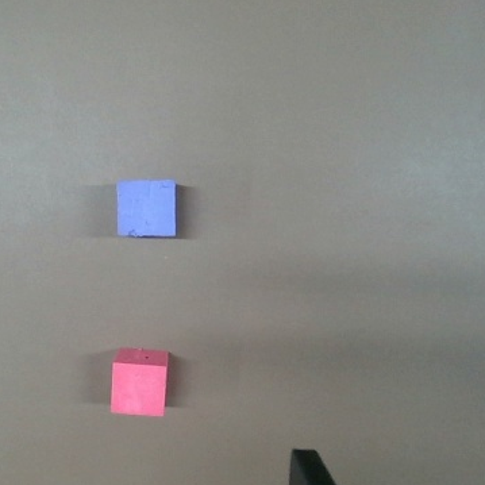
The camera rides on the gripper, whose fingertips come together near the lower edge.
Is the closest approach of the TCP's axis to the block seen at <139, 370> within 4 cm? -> No.
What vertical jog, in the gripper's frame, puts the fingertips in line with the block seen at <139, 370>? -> 7.3 cm down.
